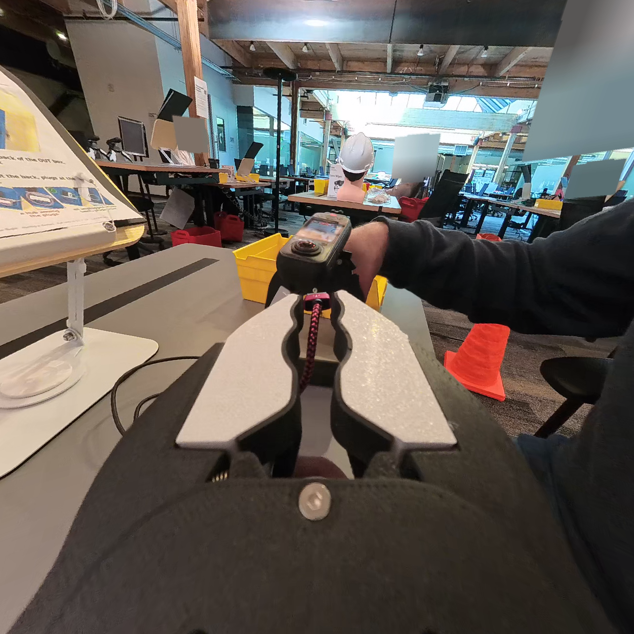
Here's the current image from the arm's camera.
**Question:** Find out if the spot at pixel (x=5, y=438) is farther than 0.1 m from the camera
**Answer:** Yes

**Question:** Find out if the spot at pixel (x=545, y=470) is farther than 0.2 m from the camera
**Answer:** Yes

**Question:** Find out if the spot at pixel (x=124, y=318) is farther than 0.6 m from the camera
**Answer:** No

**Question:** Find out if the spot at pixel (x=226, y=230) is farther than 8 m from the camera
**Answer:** No

